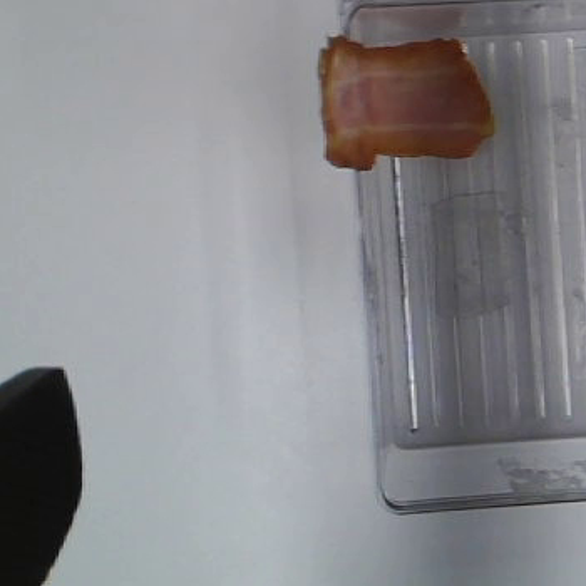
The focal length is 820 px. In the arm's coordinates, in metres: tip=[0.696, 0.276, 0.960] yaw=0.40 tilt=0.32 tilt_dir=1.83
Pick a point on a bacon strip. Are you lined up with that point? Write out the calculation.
Bacon strip: at (411, 99)
Spot straight below the gripper: (374, 253)
Gap right in the picture ≈ 0.014 m
Gap up in the picture ≈ 0.065 m
Picture right, in the arm's axes = (cos(yaw), sin(yaw)) = (cos(0.40), sin(0.40)) = (0.921, 0.389)
Picture up, in the arm's axes = (-sin(yaw), cos(yaw)) = (-0.389, 0.921)
Move = gap right × picture right + gap up × picture up = 0.014 × (0.921, 0.389) + 0.065 × (-0.389, 0.921) = (-0.012, 0.065) m
Goal = tip + move = (0.696, 0.276) + (-0.012, 0.065) = (0.684, 0.341) m
Distance to move = √((-0.012)² + 0.065²) = 0.066 m
Lined up (within 0.02 m)? 0.066 ≥ 0.02, so no
